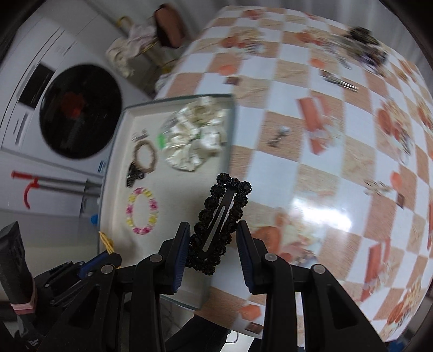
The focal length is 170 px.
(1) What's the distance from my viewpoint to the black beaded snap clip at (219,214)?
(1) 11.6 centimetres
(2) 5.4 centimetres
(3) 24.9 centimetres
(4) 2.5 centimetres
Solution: (1) 11.6 centimetres
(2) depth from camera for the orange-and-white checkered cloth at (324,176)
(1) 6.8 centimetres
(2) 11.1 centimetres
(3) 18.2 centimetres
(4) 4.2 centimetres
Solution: (3) 18.2 centimetres
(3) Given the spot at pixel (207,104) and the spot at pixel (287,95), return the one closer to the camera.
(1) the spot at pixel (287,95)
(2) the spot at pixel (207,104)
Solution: (2) the spot at pixel (207,104)
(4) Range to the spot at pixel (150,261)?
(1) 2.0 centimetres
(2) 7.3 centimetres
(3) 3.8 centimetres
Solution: (2) 7.3 centimetres
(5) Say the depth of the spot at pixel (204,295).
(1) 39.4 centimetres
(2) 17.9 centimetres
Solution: (2) 17.9 centimetres
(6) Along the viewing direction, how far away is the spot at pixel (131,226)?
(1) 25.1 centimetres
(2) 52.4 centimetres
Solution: (1) 25.1 centimetres
